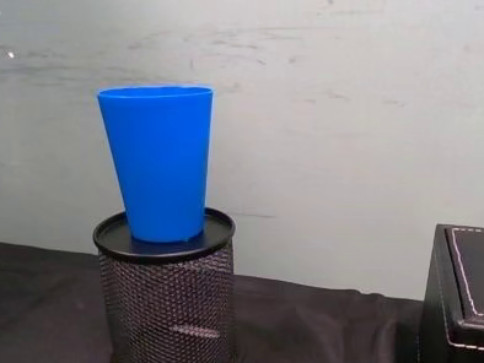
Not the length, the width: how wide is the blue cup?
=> approximately 1.9 in
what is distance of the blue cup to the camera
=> approximately 9.4 in
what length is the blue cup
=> approximately 3.7 in
